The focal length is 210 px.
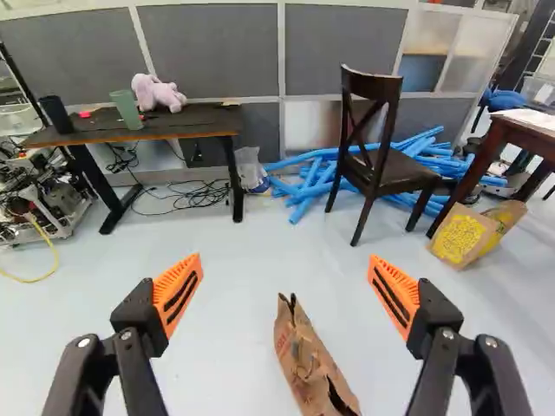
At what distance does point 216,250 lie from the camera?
127.6 centimetres

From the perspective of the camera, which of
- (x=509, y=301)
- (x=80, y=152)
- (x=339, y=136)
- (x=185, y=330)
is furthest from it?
(x=339, y=136)

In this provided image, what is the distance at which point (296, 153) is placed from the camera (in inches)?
73.49

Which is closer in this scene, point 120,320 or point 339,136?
point 120,320

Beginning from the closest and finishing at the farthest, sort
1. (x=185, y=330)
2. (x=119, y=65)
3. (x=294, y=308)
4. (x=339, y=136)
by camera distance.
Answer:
(x=294, y=308)
(x=185, y=330)
(x=119, y=65)
(x=339, y=136)

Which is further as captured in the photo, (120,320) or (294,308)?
(294,308)

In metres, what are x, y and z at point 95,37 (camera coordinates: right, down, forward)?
(-1.184, -1.114, 1.213)

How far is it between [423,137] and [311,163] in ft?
3.220

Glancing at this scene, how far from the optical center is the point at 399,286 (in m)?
0.135

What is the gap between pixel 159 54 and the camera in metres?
1.302

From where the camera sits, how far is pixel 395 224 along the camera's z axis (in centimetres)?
146.9

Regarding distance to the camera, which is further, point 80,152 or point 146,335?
point 80,152

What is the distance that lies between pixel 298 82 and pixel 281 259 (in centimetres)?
127.9

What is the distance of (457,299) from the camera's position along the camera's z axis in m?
1.046

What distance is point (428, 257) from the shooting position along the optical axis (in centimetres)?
124.8

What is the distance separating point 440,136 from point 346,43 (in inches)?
47.29

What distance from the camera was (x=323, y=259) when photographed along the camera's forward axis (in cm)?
123.2

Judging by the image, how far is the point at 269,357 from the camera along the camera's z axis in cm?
85.5

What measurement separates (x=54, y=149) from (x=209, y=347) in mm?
1554

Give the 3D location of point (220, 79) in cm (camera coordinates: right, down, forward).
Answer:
(-45.5, -95.4, 142.2)

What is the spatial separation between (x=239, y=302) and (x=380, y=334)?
0.670m

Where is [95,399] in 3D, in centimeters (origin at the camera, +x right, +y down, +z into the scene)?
(-8.9, 8.6, 9.1)

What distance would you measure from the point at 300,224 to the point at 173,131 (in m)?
0.926
